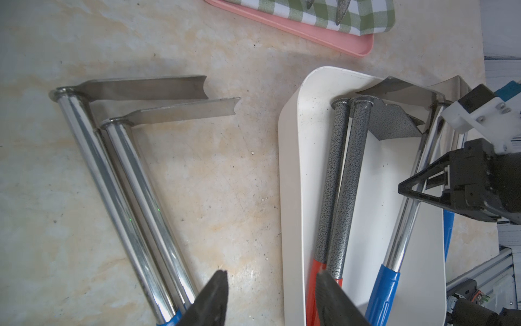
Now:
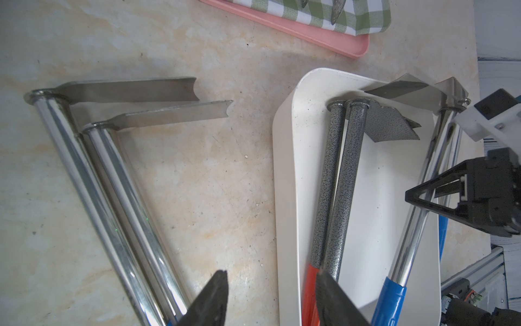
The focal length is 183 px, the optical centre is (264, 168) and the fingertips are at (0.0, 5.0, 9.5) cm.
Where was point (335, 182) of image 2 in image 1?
[339, 178]
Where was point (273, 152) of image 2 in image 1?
[279, 149]
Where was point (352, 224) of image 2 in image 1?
[356, 221]
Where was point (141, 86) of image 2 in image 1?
[154, 84]
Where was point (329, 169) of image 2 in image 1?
[334, 166]
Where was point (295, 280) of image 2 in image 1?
[300, 274]
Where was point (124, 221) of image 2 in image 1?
[138, 212]
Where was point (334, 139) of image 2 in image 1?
[338, 136]
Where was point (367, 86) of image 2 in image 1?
[371, 84]
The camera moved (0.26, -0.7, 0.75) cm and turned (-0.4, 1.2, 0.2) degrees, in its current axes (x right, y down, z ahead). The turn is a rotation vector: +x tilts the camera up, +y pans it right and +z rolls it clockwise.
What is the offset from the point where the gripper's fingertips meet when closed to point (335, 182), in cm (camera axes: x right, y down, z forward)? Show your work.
In image 1: (339, 178)
Lens distortion: small
Corrected for the turn = (339, 178) rotated by (0.4, -1.2, -0.2) degrees = (335, 176)
Shift in y = 176 - 182 = -6 px, too small to triangulate
Depth by eye ≈ 25.8 cm
Right of the camera ≈ 10.1 cm
Down from the camera ≈ 1.8 cm
Offset = (right, down, depth) - fingertips = (10.1, 1.8, 25.8) - (0.0, 5.0, 9.5) = (10.1, -3.2, 16.3) cm
If I closed now, would that point be between the fingertips? no
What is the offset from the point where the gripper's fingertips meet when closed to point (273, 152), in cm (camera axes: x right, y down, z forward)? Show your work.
In image 1: (279, 149)
Lens distortion: small
Corrected for the turn = (279, 149) rotated by (0.4, -1.2, -0.2) degrees = (275, 148)
Shift in y = 148 - 152 = -4 px, too small to triangulate
Depth by eye ≈ 24.9 cm
Right of the camera ≈ 1.3 cm
Down from the camera ≈ -2.0 cm
Offset = (right, down, depth) - fingertips = (1.3, -2.0, 24.9) - (0.0, 5.0, 9.5) = (1.3, -7.0, 15.4) cm
If I closed now, would that point be between the fingertips? no
